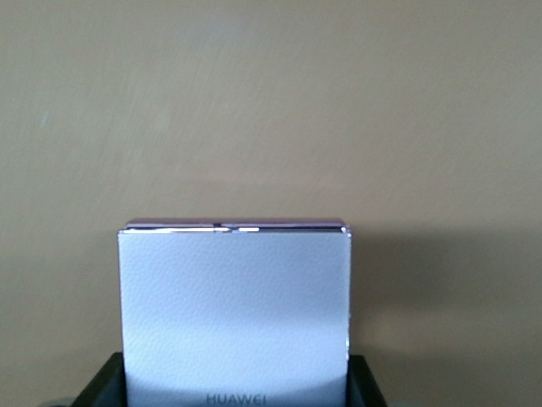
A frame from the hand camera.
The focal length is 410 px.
Prompt: Locate a phone and estimate the distance from the camera (millimetres).
Response: (236, 329), 132 mm

Prompt: From this vantage point, how far off is point (447, 356), in millimetres? Just the number.
Response: 169

